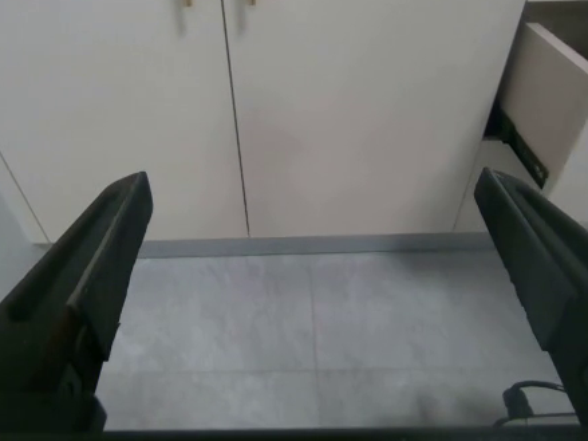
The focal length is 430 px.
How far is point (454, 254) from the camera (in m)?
0.982
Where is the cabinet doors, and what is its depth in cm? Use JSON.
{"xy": [366, 79], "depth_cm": 65.4}
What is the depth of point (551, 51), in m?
0.569
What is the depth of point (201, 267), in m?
0.969
